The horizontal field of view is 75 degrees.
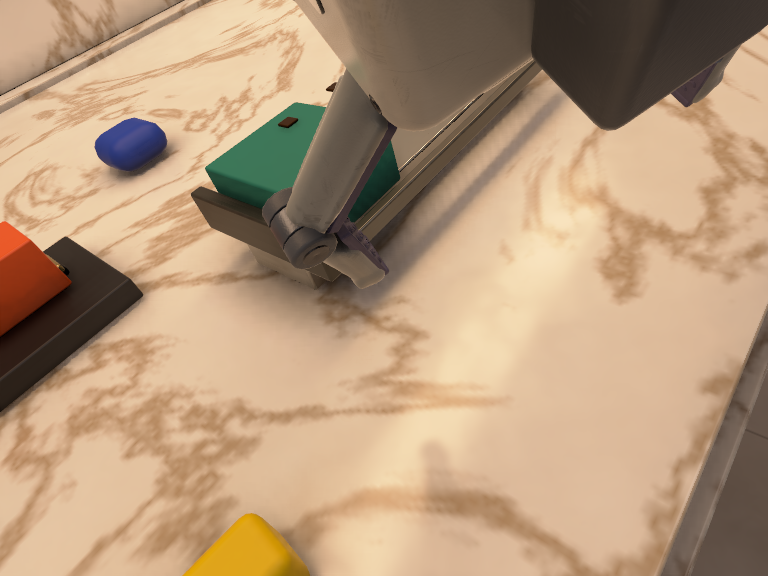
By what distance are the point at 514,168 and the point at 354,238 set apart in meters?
0.228

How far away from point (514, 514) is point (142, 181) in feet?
1.425

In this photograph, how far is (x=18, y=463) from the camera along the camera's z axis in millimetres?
269

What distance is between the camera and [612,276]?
0.259 metres

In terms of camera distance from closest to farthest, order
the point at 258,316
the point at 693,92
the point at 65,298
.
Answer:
the point at 693,92, the point at 258,316, the point at 65,298

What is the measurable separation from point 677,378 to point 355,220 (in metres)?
0.182

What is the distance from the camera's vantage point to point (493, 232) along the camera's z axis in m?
0.304

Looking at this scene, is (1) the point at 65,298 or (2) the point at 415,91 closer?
(2) the point at 415,91

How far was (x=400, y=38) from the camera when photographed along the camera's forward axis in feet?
0.223

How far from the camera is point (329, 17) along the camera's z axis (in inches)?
3.04

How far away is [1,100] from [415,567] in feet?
2.959

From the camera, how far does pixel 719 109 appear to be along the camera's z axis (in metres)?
0.334

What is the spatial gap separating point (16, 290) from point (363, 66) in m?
0.331

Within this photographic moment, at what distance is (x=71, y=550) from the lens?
0.741 ft

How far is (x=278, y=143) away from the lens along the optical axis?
29.5cm

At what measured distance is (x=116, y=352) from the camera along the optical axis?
311 mm

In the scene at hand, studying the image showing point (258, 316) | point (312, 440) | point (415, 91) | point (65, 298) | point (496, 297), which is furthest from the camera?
point (65, 298)

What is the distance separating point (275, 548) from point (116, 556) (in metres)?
0.094

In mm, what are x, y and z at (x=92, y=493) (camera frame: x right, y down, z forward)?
(-143, 100, 244)

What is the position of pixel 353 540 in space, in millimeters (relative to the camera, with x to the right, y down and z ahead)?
(-12, 101, 199)

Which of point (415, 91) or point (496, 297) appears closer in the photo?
point (415, 91)

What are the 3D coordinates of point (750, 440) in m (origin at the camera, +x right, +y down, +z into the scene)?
(0.767, 0.319, 1.045)
